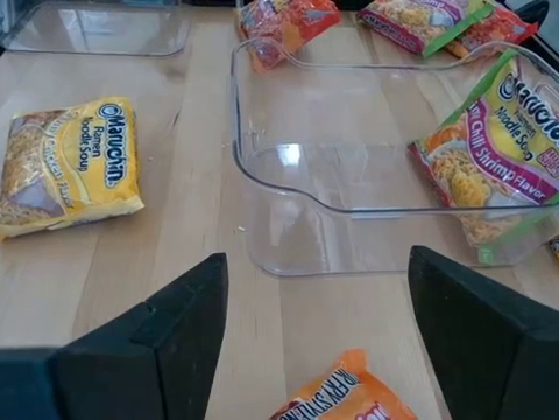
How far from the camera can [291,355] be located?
242mm

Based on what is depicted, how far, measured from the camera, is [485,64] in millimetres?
516

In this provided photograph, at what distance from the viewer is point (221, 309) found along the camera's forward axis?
97mm

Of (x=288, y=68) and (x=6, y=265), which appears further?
(x=288, y=68)

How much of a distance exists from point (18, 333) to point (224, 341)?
132mm

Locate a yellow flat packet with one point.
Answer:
[66, 169]

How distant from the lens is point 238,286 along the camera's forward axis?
27.3 cm

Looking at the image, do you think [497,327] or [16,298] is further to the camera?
[16,298]

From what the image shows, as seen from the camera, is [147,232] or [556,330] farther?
[147,232]

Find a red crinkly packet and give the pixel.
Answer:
(330, 397)

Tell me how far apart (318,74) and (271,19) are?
8.9 cm

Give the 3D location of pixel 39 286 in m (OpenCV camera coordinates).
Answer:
(-0.169, 0.054, 0.262)

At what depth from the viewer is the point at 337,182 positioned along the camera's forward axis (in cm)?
35.3

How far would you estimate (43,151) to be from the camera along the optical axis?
0.970 feet

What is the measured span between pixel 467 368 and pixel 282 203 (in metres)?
0.254

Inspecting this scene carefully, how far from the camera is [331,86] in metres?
0.457

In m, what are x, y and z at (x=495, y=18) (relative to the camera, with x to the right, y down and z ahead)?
(0.297, -0.263, 0.520)

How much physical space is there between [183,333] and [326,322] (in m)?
0.203

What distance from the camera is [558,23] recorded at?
2.529 meters
